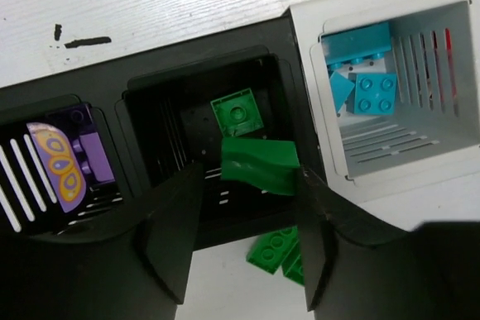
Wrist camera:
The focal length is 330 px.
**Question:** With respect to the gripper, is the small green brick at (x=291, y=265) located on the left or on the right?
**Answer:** right

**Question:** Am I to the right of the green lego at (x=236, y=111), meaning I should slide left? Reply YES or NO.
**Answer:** YES

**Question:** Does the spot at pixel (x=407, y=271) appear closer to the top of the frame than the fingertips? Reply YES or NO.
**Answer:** NO

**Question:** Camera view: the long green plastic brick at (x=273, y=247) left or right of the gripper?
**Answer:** right

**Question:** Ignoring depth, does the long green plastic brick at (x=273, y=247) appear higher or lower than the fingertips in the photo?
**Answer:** lower

